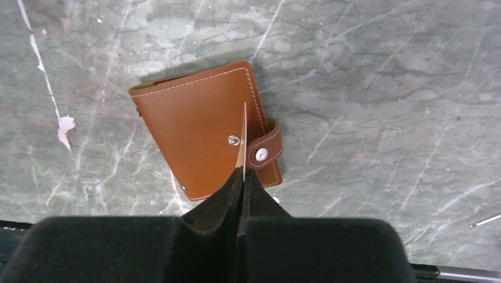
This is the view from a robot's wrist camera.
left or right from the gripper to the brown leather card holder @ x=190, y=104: Left
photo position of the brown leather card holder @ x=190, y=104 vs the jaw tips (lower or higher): Higher
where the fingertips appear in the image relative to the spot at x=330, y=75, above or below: Below
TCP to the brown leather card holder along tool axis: 38 millimetres
